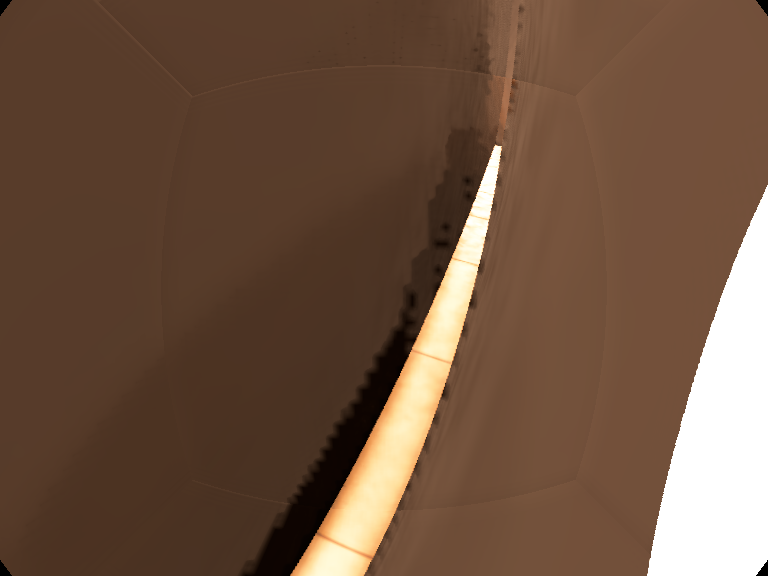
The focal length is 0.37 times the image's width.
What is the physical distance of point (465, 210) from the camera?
0.82 m

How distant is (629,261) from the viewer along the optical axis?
2.0 centimetres

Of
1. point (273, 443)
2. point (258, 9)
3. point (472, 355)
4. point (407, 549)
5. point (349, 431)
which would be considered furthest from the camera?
point (349, 431)

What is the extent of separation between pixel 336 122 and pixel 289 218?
0.04m

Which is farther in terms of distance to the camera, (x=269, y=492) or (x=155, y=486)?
(x=269, y=492)

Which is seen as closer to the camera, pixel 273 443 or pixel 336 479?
pixel 273 443

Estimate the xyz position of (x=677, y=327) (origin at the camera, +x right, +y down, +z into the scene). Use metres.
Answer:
(0.019, 0.003, 0.011)

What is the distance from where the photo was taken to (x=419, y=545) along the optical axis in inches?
2.41

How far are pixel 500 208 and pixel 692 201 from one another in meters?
0.33

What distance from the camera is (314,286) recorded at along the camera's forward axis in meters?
0.13

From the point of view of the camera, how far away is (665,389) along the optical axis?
11mm

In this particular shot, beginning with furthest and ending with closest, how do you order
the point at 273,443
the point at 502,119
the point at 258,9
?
1. the point at 502,119
2. the point at 273,443
3. the point at 258,9

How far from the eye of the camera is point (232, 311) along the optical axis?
0.08 metres

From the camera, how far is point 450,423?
0.455ft

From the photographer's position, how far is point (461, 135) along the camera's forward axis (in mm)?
400

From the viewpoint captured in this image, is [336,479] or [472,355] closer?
[472,355]

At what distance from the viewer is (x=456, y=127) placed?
34.3 cm

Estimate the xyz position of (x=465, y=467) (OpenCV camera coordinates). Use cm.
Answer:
(2.1, 4.6, 6.0)

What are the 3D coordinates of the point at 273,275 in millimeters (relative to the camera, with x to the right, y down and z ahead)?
(-40, -5, 97)

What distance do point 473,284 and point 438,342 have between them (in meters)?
0.23

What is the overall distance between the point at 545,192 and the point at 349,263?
0.11 meters

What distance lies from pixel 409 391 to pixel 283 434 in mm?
348

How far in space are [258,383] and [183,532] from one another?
7.9cm
